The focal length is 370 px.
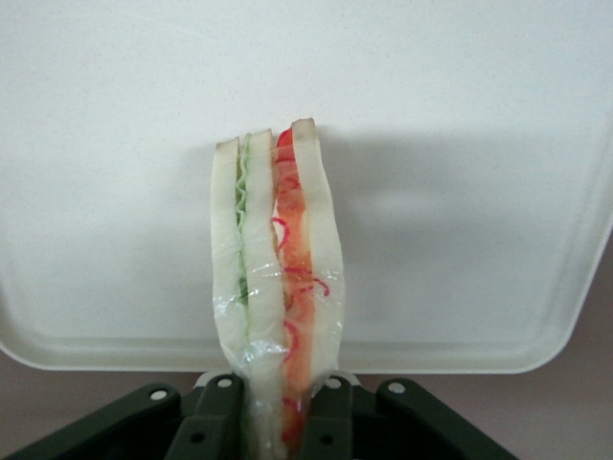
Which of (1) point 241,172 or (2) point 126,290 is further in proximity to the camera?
(2) point 126,290

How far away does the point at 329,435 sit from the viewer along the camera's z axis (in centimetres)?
8.7

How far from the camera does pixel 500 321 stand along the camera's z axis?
25.2cm

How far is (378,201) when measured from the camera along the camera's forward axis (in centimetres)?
21.5

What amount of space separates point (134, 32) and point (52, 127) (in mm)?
68

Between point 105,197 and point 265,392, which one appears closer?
point 265,392

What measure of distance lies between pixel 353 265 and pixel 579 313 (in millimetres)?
162

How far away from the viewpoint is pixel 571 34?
18.4 cm

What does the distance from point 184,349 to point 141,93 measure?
16.4 centimetres

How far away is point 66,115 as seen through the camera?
0.632ft

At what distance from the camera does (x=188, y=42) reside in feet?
0.59

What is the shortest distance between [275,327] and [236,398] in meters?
0.02

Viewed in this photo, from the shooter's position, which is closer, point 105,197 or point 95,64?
point 95,64

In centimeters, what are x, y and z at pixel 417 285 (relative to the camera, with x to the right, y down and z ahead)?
(6.9, 3.2, 23.8)

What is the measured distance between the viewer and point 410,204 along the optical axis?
0.711ft

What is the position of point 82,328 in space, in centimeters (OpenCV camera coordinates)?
(-15.0, 6.2, 24.5)

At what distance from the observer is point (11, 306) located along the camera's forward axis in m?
0.24

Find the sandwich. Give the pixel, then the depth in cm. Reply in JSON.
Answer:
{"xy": [277, 287], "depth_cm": 12.6}
